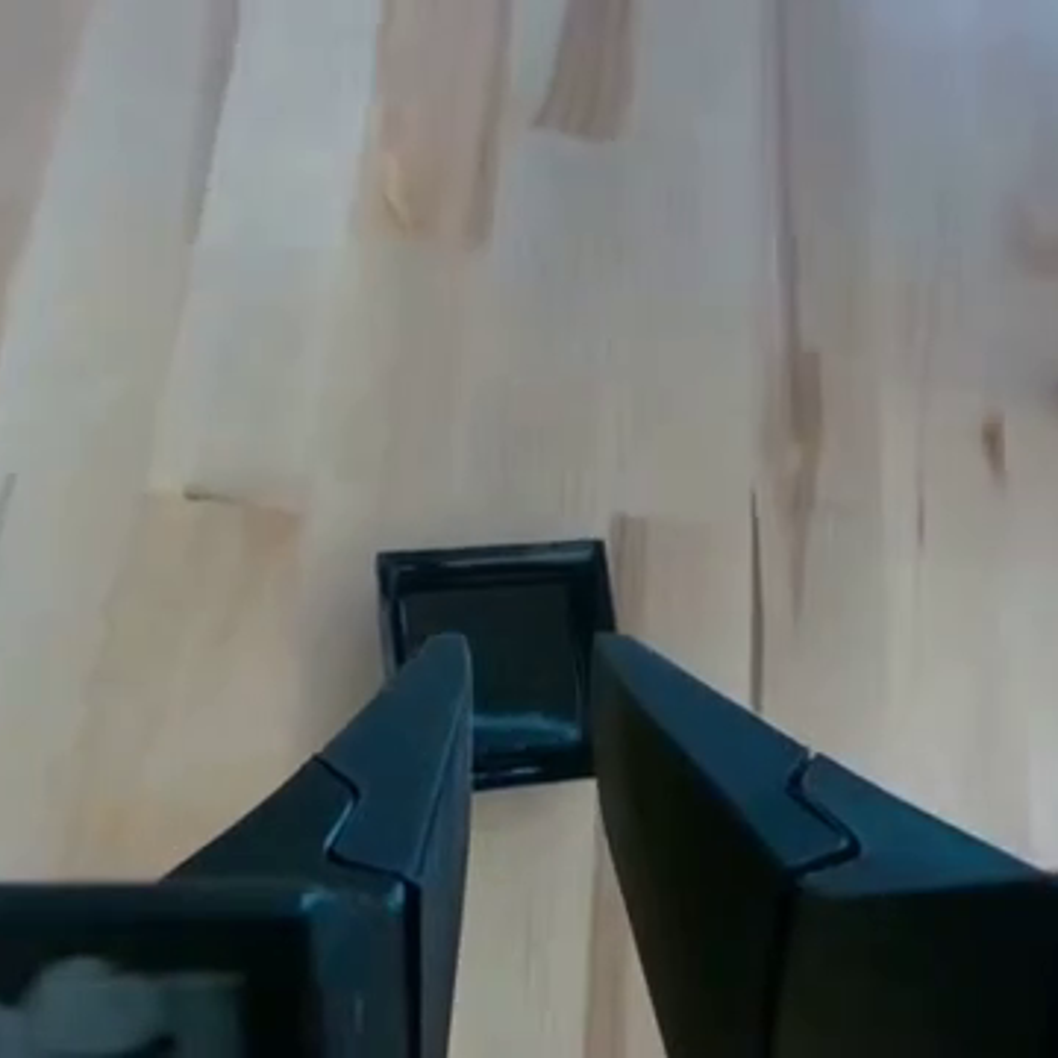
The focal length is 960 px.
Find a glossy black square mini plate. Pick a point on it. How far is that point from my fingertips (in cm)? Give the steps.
Where the fingertips would meet: at (554, 685), depth ≈ 10.9 cm
Glossy black square mini plate: at (518, 598), depth ≈ 24.7 cm
Ahead = object depth - fingertip depth = 24.7 - 10.9 = 13.8 cm
Right of the fingertips ≈ 0.4 cm
Down from the fingertips ≈ 0.1 cm
Straight-line distance = √(ahead² + right² + down²) = √(13.8² + 0.4² + 0.1²) = 13.8 cm
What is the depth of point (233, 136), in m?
0.292
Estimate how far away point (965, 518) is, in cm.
29.8
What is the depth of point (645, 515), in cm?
28.0
